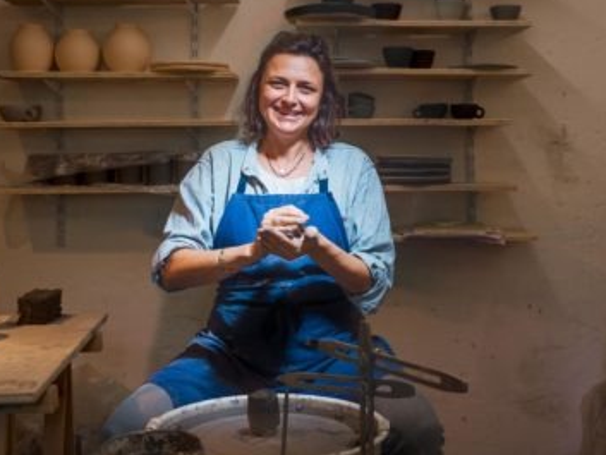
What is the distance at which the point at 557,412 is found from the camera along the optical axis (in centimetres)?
366

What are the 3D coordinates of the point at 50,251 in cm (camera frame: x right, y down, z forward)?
(-107, 10, 359)

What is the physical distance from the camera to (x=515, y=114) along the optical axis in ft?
11.6

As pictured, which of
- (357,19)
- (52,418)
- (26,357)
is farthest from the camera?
(357,19)

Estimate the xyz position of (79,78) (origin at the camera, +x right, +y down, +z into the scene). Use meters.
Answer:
(-0.88, -0.59, 3.31)

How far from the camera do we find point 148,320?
361 cm

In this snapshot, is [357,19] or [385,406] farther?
[357,19]

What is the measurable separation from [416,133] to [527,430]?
4.44ft

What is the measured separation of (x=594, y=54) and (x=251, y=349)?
199 cm

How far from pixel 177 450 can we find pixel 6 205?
7.48ft

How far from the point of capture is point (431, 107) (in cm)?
329

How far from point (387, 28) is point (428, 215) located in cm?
80

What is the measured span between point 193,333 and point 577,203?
1.72 metres

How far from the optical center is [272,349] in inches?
104

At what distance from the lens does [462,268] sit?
11.8 ft

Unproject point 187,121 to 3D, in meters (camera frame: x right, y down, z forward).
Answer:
(-0.45, -0.42, 3.30)

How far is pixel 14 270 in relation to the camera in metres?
3.59

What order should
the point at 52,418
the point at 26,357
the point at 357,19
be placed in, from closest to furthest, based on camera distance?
the point at 26,357
the point at 52,418
the point at 357,19

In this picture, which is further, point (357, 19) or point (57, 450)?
point (357, 19)

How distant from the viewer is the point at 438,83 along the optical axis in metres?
3.47

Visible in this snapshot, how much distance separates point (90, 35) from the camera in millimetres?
3300

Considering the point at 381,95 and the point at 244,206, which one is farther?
the point at 381,95

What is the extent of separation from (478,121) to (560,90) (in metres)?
0.52
